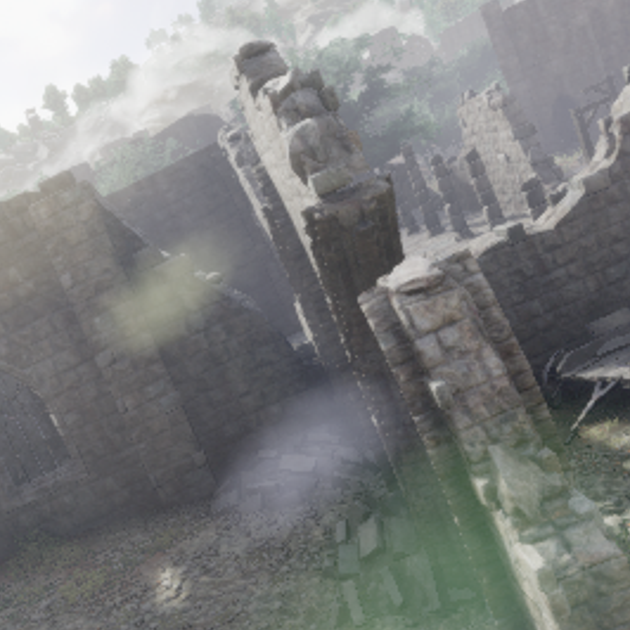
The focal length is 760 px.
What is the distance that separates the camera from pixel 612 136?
667 inches

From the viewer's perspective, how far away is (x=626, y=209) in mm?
17032

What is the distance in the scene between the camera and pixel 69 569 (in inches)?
568

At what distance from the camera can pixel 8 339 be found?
50.5 ft

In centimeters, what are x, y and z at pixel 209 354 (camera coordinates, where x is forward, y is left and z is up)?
(1611, 234, -87)

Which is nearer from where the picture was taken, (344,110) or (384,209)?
(384,209)

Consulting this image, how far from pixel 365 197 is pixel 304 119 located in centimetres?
118

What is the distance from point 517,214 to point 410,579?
22.0 m

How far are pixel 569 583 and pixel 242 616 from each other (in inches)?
277

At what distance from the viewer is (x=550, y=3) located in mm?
57226

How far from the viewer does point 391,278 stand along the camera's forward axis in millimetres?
6694

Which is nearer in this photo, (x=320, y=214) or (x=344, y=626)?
(x=320, y=214)

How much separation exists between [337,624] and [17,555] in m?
8.66

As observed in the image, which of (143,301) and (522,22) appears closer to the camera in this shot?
(143,301)

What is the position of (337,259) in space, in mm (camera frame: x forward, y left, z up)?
(8480, -195, 586)

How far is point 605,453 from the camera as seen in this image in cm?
1294

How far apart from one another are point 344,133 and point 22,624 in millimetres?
10202

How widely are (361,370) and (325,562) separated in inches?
149

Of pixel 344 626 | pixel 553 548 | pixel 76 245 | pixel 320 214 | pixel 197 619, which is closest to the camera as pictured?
pixel 553 548

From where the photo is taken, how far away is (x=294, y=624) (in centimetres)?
1068

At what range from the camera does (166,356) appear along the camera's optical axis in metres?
16.0

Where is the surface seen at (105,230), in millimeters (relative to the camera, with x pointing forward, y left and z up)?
(15107, 4314, 1675)

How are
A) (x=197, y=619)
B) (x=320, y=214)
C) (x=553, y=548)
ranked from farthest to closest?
(x=197, y=619), (x=320, y=214), (x=553, y=548)
